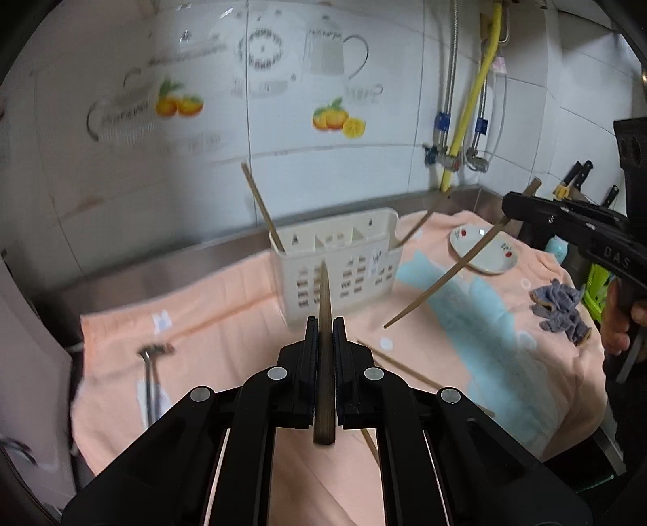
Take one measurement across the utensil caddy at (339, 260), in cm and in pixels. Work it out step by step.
True size ≈ 14.4 cm
Endpoints: (331, 217), (349, 311)
Apparent size = sqrt((349 - 331)^2 + (311 - 217)^2) = 96 px
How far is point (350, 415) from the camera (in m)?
0.063
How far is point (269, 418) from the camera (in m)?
0.060
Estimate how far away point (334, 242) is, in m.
0.370
